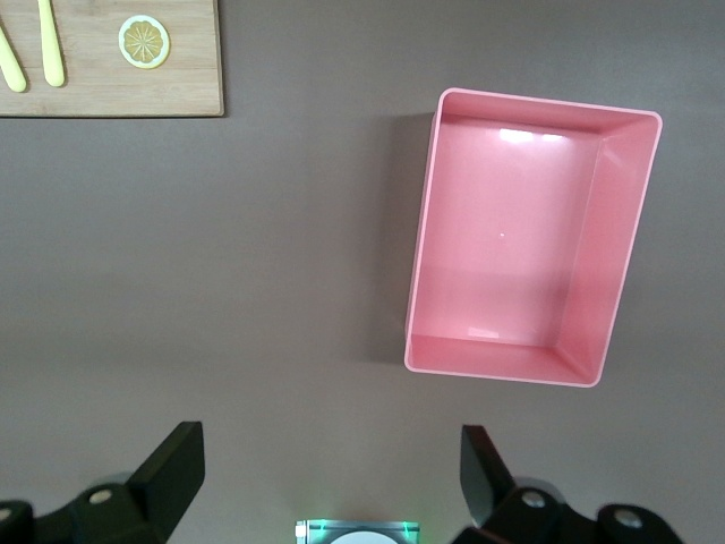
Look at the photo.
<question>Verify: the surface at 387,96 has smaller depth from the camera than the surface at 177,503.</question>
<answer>No</answer>
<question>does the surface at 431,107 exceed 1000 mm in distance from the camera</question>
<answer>No</answer>
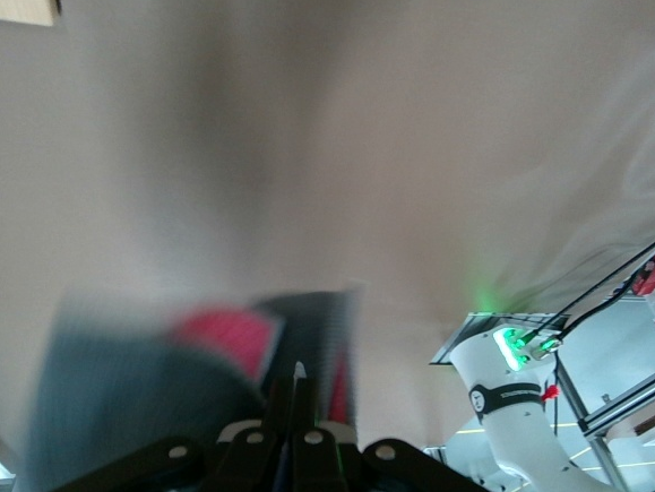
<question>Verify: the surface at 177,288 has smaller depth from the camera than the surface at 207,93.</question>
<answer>No</answer>
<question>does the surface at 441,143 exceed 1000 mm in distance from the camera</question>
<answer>No</answer>
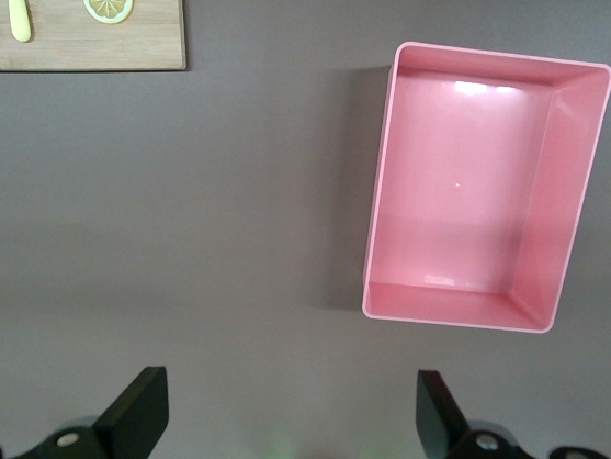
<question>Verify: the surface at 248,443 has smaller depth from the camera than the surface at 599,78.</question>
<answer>No</answer>
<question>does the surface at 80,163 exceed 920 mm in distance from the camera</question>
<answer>No</answer>
